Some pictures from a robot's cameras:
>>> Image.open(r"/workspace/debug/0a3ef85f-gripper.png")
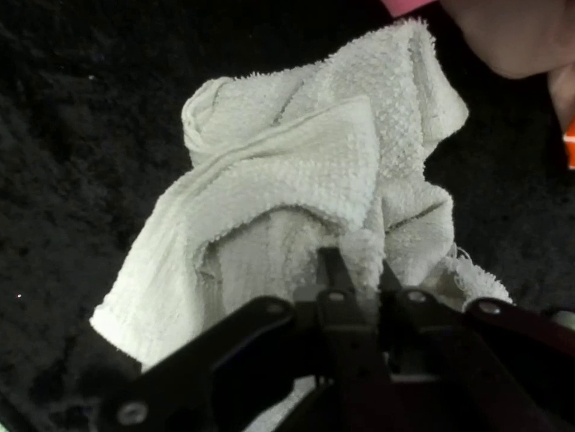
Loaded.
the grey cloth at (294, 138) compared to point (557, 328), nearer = Point (557, 328).
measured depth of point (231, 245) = 182mm.
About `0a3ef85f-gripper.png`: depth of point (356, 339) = 101mm.
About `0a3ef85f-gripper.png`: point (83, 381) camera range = 222mm.
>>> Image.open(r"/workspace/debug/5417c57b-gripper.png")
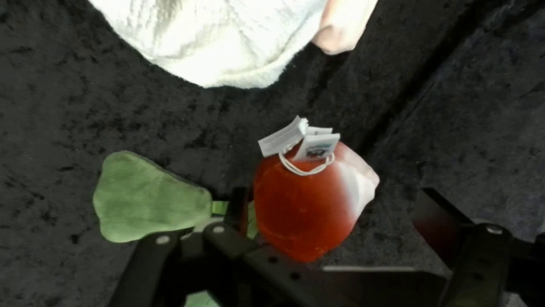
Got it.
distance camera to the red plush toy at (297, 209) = 171mm.
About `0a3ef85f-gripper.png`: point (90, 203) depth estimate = 216mm.
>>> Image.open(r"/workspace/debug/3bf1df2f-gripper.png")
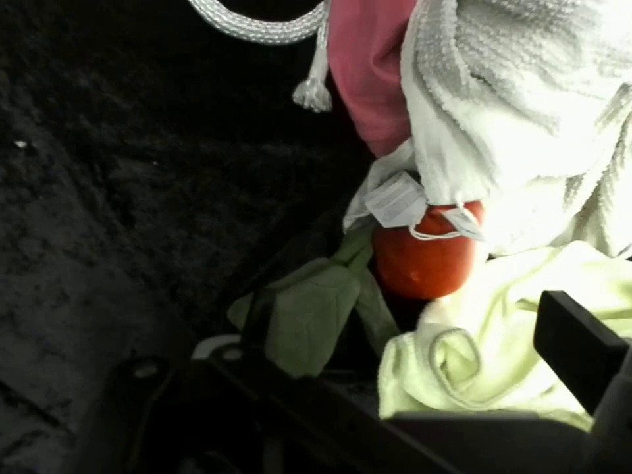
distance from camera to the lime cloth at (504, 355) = 305mm.
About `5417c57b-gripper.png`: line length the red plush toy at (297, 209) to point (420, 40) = 151mm.
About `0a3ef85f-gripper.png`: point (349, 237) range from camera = 165mm.
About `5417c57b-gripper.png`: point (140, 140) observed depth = 221mm.
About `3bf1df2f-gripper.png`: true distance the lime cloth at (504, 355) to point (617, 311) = 94mm.
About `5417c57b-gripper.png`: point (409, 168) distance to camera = 249mm.
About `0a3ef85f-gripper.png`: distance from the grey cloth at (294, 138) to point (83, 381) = 164mm.
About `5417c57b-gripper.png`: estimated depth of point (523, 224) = 276mm.
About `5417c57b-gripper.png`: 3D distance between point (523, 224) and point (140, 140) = 327mm.
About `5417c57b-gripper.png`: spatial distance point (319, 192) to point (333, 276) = 80mm.
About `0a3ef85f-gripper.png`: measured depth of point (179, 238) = 189mm.
